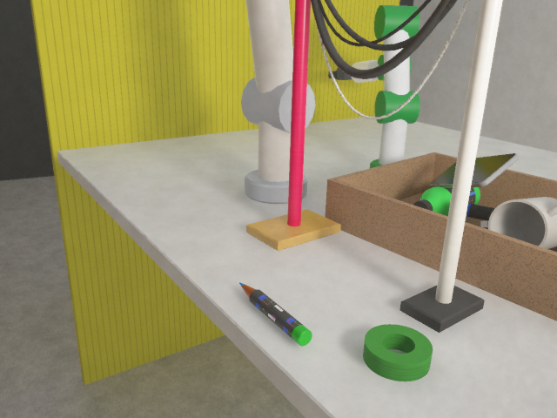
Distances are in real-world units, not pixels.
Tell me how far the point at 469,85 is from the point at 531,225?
34.3 cm

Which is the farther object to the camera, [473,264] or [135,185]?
[135,185]

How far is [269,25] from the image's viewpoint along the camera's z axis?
0.794m

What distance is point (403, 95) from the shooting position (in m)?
0.975

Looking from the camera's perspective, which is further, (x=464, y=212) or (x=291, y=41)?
(x=291, y=41)

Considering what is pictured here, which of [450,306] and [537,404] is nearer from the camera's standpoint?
[537,404]

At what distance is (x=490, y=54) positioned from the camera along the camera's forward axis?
46.8 centimetres

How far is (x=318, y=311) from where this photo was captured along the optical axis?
1.863ft

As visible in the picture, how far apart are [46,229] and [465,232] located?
90.69 inches

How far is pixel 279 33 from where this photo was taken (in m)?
0.803

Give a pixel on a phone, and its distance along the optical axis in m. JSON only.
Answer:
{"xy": [481, 171], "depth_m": 0.750}

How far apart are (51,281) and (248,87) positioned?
1.484m

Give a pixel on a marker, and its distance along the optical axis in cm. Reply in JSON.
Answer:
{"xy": [278, 315], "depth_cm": 52.9}

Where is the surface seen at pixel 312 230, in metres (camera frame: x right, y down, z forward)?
(0.051, 0.032, 0.749)

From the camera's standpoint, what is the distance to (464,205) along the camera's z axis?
20.52 inches

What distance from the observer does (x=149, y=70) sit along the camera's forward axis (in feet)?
4.157

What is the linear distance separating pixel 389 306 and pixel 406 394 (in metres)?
0.146

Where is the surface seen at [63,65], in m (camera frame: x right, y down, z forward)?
(-0.494, -0.330, 1.153)

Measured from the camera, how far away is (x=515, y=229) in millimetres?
734
